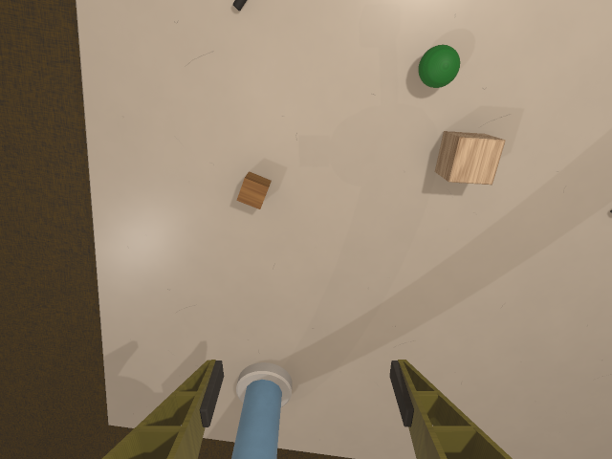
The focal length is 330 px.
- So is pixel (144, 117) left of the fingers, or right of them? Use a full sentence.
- Relative to the gripper, pixel (144, 117) is on the left.
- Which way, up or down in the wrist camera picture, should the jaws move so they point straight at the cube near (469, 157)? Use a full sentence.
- Aiming the end effector at the cube near (469, 157) requires, in the camera image, a move up.
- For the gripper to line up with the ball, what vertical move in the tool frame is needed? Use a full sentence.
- To bring the jaws onto the ball vertically in the wrist view, the gripper should travel 11.2cm up.
